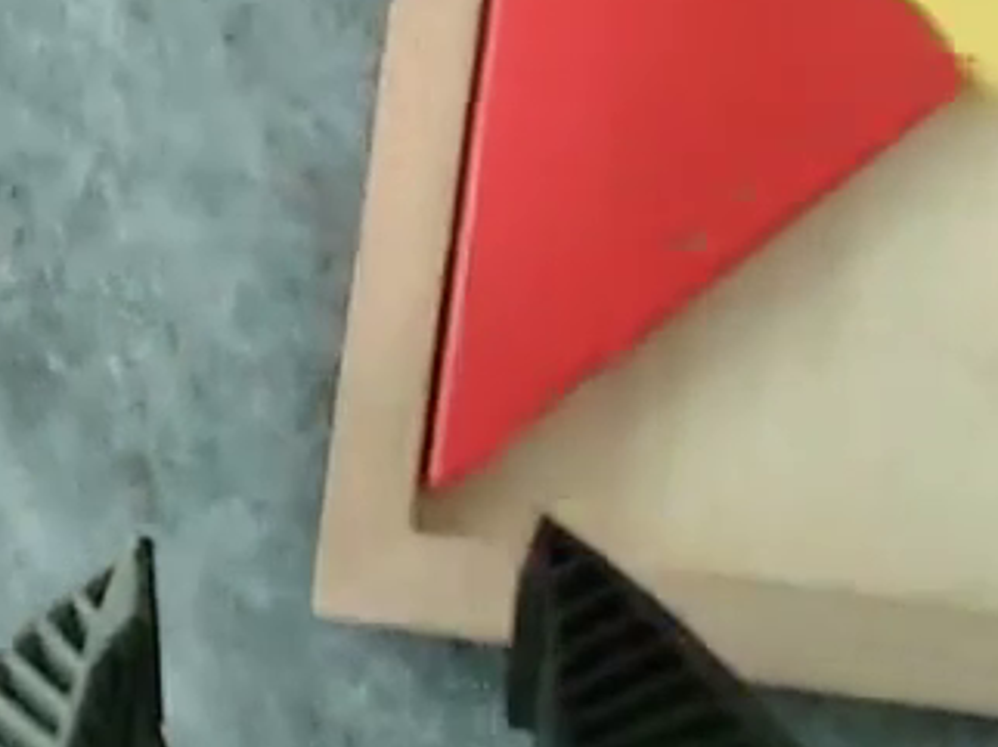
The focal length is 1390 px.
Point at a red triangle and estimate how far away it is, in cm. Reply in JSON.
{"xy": [698, 51], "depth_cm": 14.4}
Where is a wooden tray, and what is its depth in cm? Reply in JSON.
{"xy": [968, 454], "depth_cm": 14.6}
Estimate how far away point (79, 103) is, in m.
0.165
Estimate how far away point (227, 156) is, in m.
0.162
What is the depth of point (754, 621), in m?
0.143
